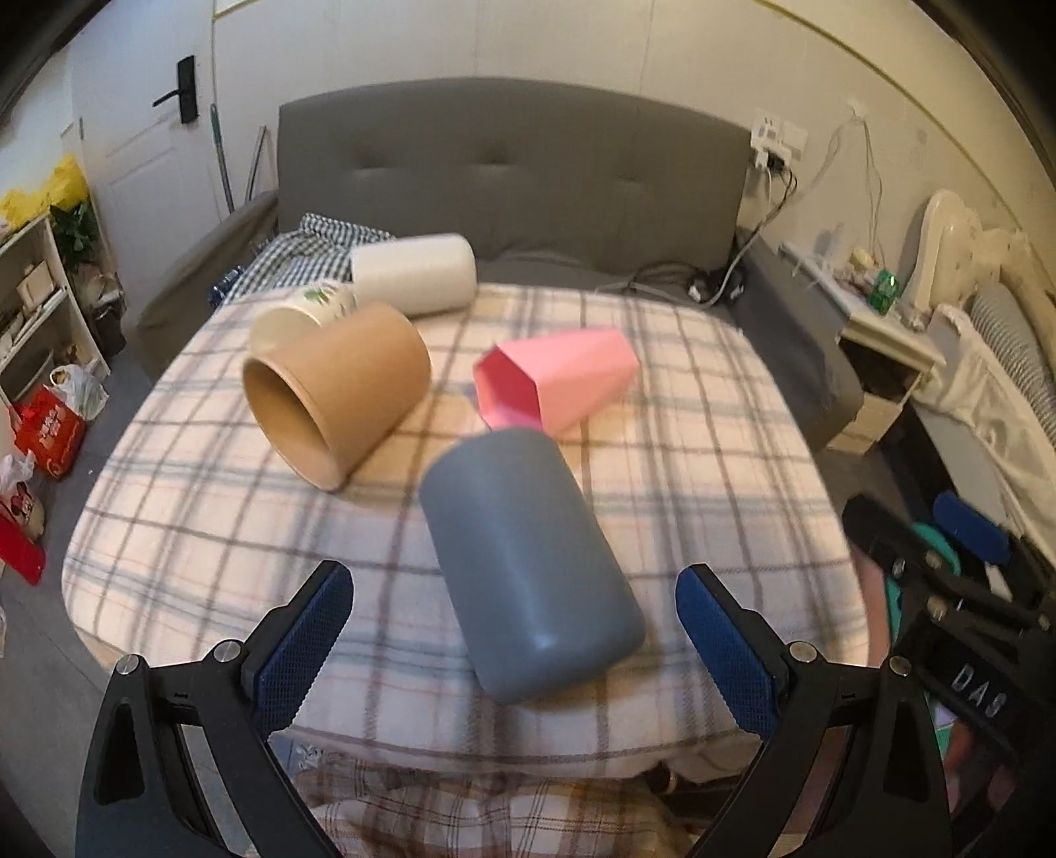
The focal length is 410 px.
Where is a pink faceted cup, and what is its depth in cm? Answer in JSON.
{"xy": [561, 379], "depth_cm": 21.5}
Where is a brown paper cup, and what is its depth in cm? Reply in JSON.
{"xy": [336, 390], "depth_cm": 18.1}
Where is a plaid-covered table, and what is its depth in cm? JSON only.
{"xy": [693, 476], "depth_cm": 24.8}
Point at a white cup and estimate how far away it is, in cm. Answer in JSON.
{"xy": [415, 274], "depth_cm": 29.8}
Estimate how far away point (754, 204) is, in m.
0.78
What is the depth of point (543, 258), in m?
0.86
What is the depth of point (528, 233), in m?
0.82
